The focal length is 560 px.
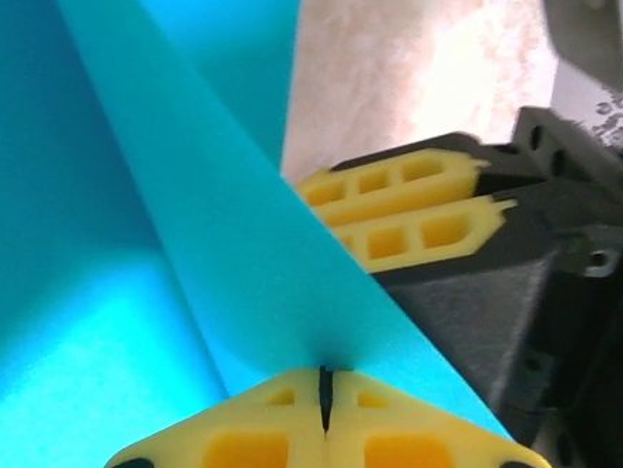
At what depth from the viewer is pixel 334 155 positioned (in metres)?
0.172

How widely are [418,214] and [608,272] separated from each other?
0.036 m

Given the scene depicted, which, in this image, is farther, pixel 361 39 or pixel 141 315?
pixel 361 39

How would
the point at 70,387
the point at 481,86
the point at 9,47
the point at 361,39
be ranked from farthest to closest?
the point at 481,86 → the point at 361,39 → the point at 70,387 → the point at 9,47

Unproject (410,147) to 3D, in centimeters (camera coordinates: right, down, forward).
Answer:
(2.6, -2.3, 14.4)

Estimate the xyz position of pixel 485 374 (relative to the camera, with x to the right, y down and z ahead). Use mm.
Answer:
(32, 26, 105)

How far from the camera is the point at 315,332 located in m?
0.091

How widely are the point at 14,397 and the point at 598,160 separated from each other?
12.7cm

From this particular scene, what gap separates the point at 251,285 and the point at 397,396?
2.9cm

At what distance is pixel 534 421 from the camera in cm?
12.0

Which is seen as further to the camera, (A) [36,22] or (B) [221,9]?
(B) [221,9]

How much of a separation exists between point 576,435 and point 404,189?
0.204 ft

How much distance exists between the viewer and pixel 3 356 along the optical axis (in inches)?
3.57

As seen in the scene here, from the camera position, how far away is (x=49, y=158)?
0.088 meters

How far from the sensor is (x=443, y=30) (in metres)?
0.228

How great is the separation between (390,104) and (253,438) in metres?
0.149

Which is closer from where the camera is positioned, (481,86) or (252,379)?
(252,379)

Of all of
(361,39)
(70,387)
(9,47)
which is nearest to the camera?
(9,47)

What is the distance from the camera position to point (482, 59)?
0.953 ft

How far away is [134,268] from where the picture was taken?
108mm

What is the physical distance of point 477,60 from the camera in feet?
0.920

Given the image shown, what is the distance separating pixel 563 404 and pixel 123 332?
0.298 feet

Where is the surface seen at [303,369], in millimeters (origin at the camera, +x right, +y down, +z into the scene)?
(-1, 22, 93)
